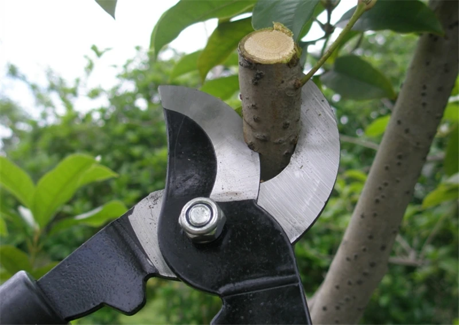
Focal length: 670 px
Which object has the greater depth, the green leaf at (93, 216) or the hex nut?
The green leaf lies farther out.
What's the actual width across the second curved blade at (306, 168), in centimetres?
About 1.8 centimeters across.
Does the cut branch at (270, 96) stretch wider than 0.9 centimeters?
Yes.
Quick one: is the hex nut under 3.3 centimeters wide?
Yes.
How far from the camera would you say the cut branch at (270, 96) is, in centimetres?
Around 23.4 centimeters.
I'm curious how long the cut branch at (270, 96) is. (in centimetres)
Around 5.2 centimeters long.
